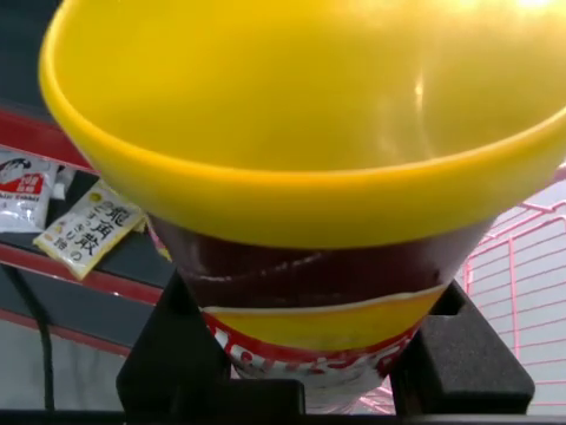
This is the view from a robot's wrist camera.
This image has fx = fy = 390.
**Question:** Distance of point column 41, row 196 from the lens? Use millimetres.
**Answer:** 731 millimetres

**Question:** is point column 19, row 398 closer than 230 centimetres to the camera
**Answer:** yes

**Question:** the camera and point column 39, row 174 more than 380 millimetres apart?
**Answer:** yes

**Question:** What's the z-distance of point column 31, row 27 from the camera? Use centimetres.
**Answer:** 42.8 centimetres

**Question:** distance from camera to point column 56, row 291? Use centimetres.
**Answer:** 105.2 centimetres

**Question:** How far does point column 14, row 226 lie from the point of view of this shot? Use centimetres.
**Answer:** 71.4 centimetres

